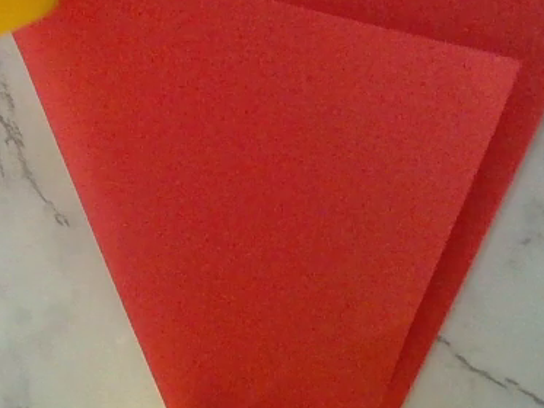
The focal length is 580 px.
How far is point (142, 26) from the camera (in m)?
0.093
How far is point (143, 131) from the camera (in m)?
0.094
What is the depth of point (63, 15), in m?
0.101
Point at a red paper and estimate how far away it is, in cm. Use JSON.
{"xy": [274, 158], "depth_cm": 8.2}
